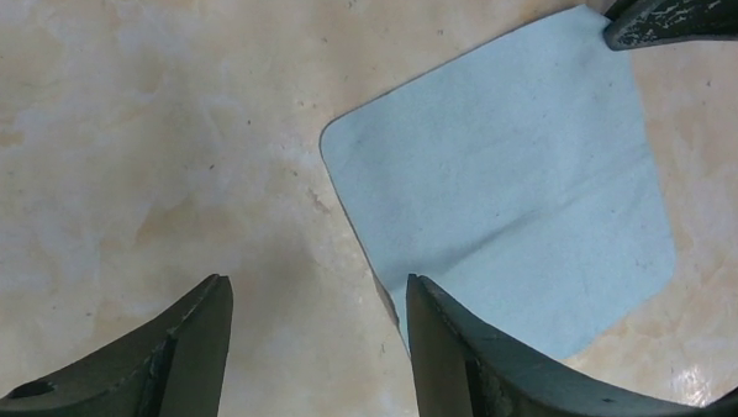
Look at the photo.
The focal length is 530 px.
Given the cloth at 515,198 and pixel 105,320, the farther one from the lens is the cloth at 515,198.
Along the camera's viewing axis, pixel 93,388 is 6.9 cm out.
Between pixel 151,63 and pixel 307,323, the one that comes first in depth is pixel 151,63.
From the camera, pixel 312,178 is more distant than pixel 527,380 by 9.7 cm.
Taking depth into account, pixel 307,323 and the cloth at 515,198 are 9.5 cm apart.
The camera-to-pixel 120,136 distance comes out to 14.9 cm.
